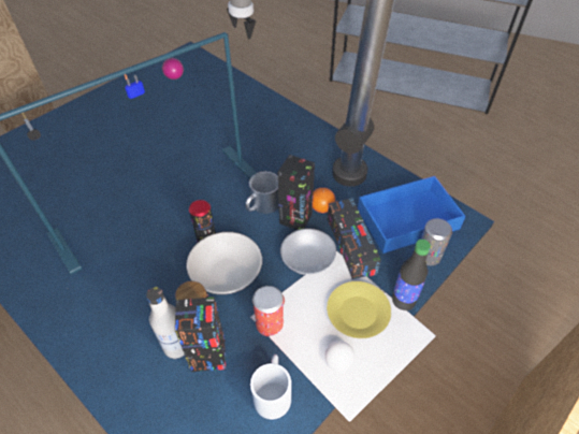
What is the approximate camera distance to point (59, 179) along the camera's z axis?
4.809ft

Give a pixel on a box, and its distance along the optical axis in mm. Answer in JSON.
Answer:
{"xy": [295, 192], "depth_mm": 1227}

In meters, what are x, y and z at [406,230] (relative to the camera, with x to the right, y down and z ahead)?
(0.324, 0.037, 1.335)

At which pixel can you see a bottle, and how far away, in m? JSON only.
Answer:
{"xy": [411, 277], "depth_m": 1.069}

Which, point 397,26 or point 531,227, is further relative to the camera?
point 397,26

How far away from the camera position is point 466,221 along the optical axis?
135.7 centimetres

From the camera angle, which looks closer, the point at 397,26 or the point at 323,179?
the point at 323,179

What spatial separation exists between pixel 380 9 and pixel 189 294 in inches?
29.14

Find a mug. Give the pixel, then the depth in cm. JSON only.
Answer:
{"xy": [271, 389], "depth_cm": 105.3}

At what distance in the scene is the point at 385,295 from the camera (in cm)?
118.1

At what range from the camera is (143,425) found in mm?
1011

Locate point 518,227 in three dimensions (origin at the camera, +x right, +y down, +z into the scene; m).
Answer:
(1.017, 0.045, 2.124)

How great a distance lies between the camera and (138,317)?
1.173 m

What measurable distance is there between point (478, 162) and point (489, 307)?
2.714ft

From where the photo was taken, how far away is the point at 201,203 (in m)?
1.226

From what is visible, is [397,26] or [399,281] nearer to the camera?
[399,281]

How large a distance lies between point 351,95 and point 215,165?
1.607 ft

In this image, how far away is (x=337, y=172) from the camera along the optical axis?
4.707ft

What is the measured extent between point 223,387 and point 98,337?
0.323m

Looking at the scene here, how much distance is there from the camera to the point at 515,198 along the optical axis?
2.235 meters

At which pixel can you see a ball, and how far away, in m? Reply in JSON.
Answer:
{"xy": [339, 356], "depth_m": 1.036}
